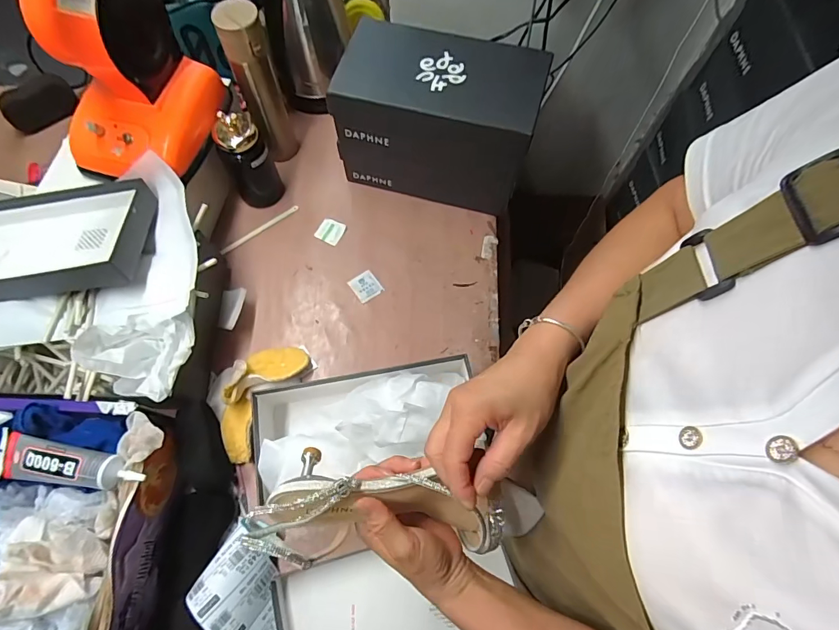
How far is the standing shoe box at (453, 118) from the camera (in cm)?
68.0
